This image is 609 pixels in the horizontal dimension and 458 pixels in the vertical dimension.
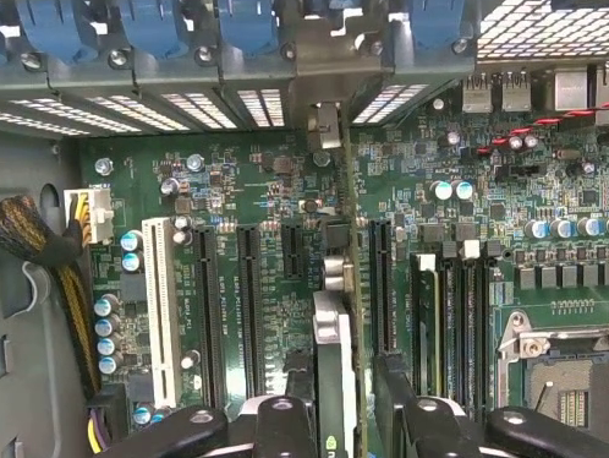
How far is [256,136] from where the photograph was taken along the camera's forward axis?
0.730ft

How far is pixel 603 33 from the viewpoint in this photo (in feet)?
0.51

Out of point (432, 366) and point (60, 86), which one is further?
point (432, 366)

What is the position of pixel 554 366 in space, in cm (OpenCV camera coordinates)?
(12.3, 6.8, 23.3)

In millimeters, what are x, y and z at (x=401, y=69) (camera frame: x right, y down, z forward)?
(23, -39, 115)

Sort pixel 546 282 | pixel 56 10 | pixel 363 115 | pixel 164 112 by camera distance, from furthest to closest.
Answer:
pixel 546 282 → pixel 363 115 → pixel 164 112 → pixel 56 10

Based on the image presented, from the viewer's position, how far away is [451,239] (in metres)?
0.23

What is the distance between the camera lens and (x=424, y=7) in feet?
0.33

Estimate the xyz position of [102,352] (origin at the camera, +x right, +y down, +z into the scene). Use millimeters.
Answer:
(-92, 56, 221)

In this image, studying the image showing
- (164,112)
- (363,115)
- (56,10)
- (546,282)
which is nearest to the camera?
(56,10)

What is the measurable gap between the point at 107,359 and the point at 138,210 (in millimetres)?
70

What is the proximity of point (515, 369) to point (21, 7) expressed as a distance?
9.44 inches

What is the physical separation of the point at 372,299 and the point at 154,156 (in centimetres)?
12.1

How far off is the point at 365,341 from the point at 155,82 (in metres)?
0.16

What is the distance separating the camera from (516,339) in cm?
23.2

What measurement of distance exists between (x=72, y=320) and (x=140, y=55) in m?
0.15

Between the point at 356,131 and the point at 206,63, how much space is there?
0.12m

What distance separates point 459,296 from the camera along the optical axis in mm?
227

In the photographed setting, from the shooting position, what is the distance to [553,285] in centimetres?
22.4

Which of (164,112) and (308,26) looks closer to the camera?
(308,26)

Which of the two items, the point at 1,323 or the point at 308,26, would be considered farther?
the point at 1,323

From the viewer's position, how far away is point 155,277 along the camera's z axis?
0.706 feet

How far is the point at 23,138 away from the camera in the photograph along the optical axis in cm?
18.8
